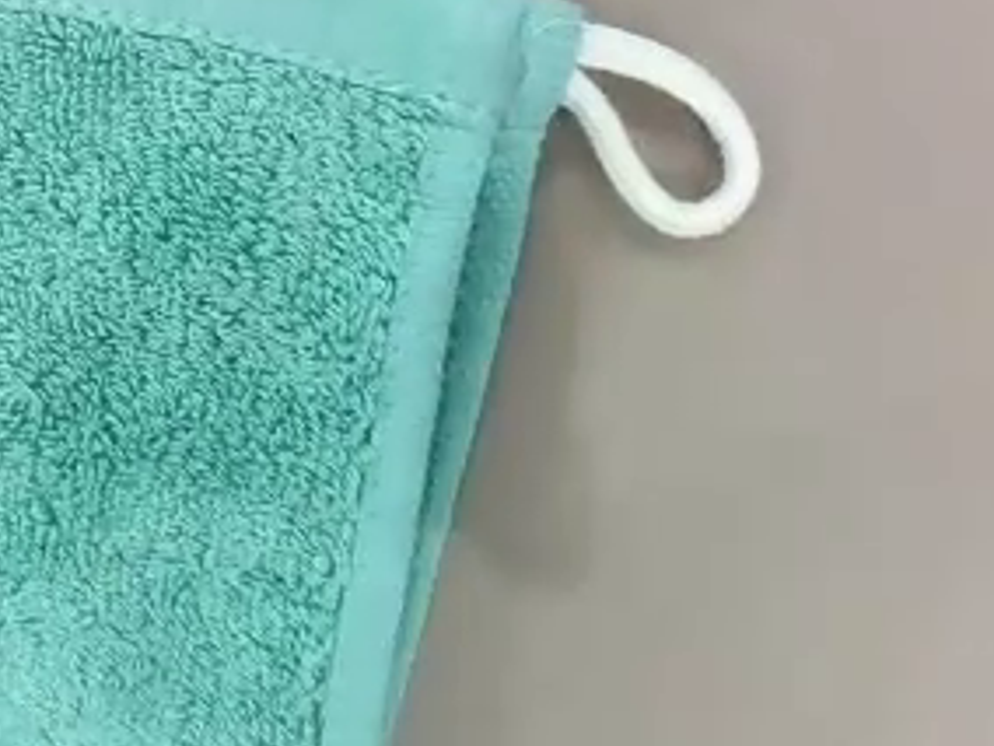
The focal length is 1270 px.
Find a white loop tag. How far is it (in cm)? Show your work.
Pixel: (610, 50)
Opposite edges: (609, 176), (711, 74)
Apparent span = √((711 − 609)² + (176 − 74)²) = 144 px
Physical span ≈ 1.8 cm
Distance = focal length × physical span ÷ apparent span = 1270 × 1.8 ÷ 144 = 15.9 cm
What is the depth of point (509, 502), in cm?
17.1
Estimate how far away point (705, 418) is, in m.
0.167
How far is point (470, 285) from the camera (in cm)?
15.8
